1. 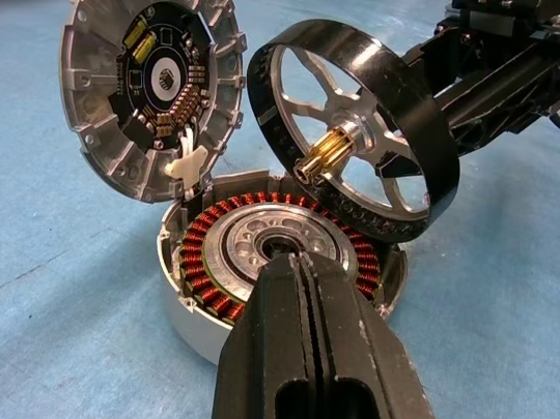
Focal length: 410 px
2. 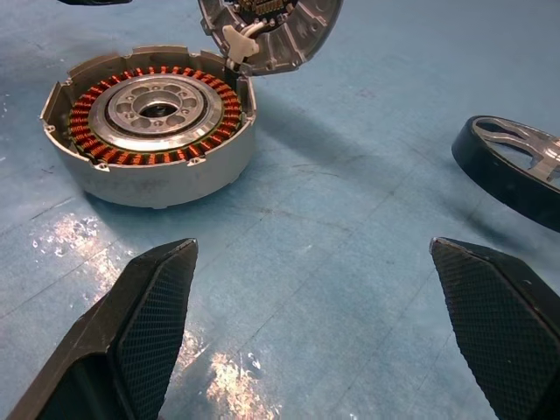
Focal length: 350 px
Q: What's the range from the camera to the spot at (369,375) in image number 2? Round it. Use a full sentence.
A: The distance between the camera and the spot at (369,375) in image number 2 comes out to 13 cm.
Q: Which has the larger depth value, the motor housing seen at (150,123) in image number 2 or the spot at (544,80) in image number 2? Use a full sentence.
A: Of the motor housing seen at (150,123) in image number 2 and the spot at (544,80) in image number 2, the one farther from the camera is the spot at (544,80) in image number 2.
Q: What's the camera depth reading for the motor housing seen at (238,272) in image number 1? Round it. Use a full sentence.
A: The motor housing seen at (238,272) in image number 1 is at a depth of 14 cm.
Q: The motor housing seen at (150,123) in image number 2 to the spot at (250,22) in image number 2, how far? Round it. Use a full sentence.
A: The real-world distance between the motor housing seen at (150,123) in image number 2 and the spot at (250,22) in image number 2 is approximately 7 cm.
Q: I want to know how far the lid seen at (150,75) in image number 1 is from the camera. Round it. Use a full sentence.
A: Judging by eye, the lid seen at (150,75) in image number 1 is 14 cm from the camera.
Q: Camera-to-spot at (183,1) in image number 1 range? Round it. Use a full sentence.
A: Relative to the camera, the spot at (183,1) in image number 1 sits at a depth of 14 cm.
